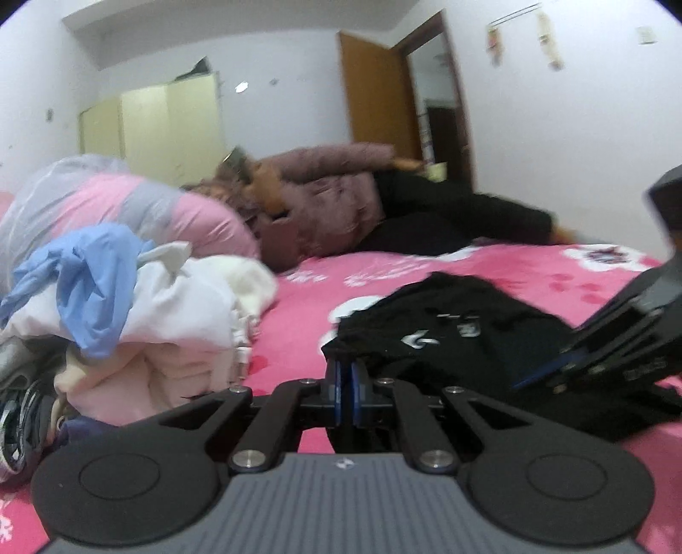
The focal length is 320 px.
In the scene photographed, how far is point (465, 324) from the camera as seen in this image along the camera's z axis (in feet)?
1.321

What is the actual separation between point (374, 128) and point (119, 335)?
2402mm

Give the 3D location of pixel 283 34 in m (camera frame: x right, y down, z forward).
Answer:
(-0.482, -2.062, 1.927)

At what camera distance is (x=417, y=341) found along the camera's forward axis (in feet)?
1.269

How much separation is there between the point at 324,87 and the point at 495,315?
2.404 m

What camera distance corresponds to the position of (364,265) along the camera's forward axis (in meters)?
0.780

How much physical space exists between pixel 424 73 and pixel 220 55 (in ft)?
5.860

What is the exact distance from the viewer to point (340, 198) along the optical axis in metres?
0.908

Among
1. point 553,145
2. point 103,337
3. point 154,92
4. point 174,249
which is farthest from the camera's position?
point 154,92

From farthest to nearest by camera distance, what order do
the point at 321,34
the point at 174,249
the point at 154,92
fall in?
1. the point at 321,34
2. the point at 154,92
3. the point at 174,249

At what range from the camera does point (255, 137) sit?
209.0 centimetres

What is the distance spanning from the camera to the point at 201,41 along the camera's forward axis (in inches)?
69.71

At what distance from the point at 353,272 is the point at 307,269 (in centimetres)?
14.1

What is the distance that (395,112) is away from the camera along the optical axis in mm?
2315

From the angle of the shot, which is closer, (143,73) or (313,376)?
(313,376)

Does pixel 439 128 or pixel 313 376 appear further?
pixel 439 128

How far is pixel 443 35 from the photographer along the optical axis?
172.3 centimetres

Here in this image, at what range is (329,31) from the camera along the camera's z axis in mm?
2013

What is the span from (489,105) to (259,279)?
1.877 meters

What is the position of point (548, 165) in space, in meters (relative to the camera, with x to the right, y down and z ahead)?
(1.114, -0.675, 1.368)

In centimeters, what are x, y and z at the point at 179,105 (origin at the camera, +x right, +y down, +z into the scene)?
(-111.1, -124.7, 167.9)

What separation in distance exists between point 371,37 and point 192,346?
294.4 centimetres

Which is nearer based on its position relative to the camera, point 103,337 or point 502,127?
point 103,337
